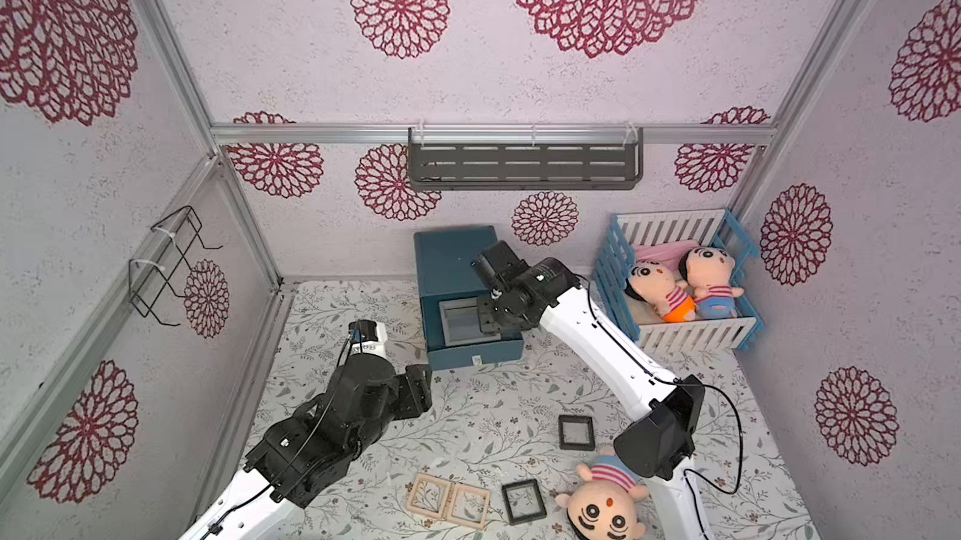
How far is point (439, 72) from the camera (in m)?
0.872
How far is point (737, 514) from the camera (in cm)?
84.6
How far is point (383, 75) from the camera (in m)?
0.877
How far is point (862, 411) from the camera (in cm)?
78.2
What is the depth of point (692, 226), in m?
1.125
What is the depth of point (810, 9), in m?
0.797
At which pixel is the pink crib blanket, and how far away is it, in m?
(673, 252), 1.154 m
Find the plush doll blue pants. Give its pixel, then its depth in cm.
(708, 270), 103.9 cm
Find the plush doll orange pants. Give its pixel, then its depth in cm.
(651, 283), 105.1 cm
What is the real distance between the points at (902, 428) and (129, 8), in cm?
142.4
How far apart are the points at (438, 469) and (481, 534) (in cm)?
14.9
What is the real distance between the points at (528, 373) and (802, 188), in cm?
68.0
